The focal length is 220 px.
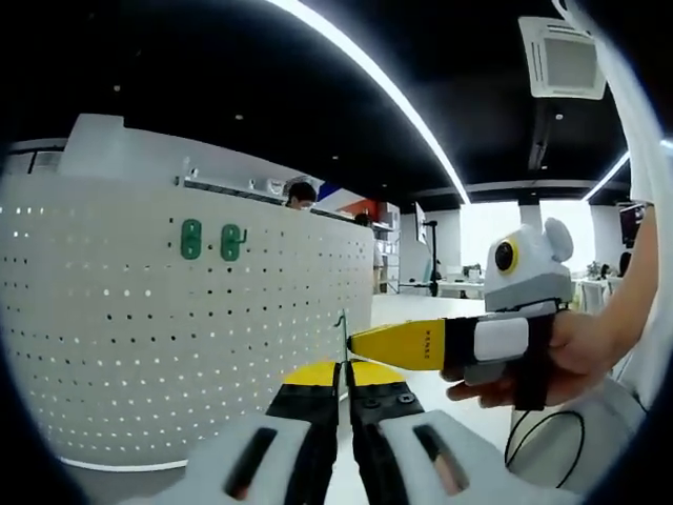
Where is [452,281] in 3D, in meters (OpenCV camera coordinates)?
(1.943, 0.420, 3.463)

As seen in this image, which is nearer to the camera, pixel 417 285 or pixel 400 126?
pixel 417 285

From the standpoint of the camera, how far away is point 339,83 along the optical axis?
184.4 centimetres

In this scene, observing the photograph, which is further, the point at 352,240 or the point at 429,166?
the point at 429,166

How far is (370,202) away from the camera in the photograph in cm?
478.9

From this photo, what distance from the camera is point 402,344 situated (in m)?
0.10

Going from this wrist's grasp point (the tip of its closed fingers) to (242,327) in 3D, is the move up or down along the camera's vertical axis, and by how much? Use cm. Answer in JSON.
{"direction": "down", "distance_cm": 4.0}

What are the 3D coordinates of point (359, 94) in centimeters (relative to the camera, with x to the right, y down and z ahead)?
(22.0, -183.2, 201.4)

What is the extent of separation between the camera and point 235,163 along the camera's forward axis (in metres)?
2.62

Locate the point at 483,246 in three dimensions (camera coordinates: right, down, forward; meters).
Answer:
(3.387, -0.241, 4.465)

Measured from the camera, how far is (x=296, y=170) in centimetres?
344.0

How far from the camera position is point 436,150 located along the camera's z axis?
260.1 centimetres

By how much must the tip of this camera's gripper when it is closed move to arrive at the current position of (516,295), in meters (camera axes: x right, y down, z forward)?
(0.136, -0.022, 0.002)

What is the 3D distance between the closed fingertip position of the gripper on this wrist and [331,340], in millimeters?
282

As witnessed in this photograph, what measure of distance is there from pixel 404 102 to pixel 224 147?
7.610ft

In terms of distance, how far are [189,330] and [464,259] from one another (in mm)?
5446

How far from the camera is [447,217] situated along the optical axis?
4.98 m

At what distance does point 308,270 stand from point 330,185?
4.02 meters

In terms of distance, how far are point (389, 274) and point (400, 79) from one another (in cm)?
346.4

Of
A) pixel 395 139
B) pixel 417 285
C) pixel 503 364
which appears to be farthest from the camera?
pixel 395 139

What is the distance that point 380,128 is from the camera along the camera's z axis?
2655 mm

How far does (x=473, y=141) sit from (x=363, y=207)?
8.707 ft

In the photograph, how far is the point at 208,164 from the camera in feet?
7.61

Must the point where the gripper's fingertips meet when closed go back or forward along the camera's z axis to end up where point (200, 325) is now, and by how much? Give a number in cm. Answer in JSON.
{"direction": "forward", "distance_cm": 8.7}

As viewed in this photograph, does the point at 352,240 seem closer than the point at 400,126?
Yes

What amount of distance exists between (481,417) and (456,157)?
397.1 centimetres

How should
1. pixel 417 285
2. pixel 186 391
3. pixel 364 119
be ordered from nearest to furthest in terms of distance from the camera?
pixel 186 391
pixel 417 285
pixel 364 119
